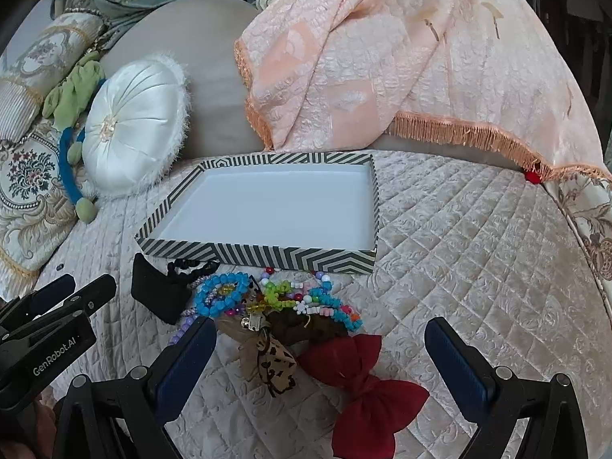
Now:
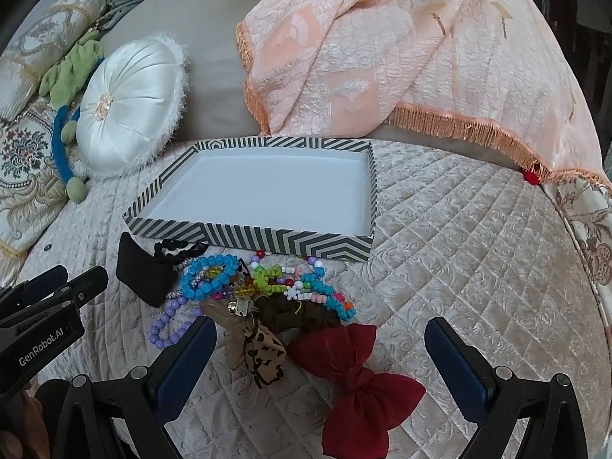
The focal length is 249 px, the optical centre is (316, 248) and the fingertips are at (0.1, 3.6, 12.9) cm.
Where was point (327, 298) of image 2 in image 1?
[335, 311]
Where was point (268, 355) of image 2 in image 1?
[280, 367]
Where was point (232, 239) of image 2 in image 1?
[242, 257]
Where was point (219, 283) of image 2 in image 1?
[232, 300]
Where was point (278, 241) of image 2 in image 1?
[286, 258]
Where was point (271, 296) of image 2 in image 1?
[281, 311]
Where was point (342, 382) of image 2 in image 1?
[349, 388]
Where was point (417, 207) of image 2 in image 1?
[420, 217]
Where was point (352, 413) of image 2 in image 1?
[359, 417]
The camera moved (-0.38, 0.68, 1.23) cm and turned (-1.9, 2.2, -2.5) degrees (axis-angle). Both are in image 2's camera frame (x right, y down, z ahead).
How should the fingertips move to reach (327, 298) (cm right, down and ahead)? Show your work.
Same point in image 1: (335, 311)
Lens distortion: small
Without the rotation = (335, 311) rotated by (1.9, -2.2, 2.5) degrees = (323, 303)
Shift in y = 303 - 298 = 5 px, too small to triangulate
Depth by eye ≈ 20.0 cm
Right of the camera = (x - centre x) × depth / focal length = (327 - 316) × 20.0 / 249 = 0.9 cm
Down from the camera = (y - centre y) × depth / focal length = (298 - 248) × 20.0 / 249 = 4.0 cm
From the fingertips = (right, down, depth) - fingertips = (0.9, 4.0, 20.0) - (0.1, 3.6, 12.9) = (0.8, 0.4, 7.1) cm
Between the fingers? no
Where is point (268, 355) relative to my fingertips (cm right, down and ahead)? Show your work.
Same point in image 1: (280, 367)
Lens distortion: small
Without the rotation = (280, 367) rotated by (1.9, -2.2, 2.5) degrees = (266, 356)
Shift in x = 266 - 268 = -2 px, too small to triangulate
Depth by eye ≈ 14.0 cm
Right of the camera ≈ -2.9 cm
Down from the camera ≈ 6.5 cm
From the fingertips = (right, down, depth) - fingertips = (-2.9, 6.5, 14.0) - (0.1, 3.6, 12.9) = (-3.0, 2.9, 1.1) cm
Between the fingers? no
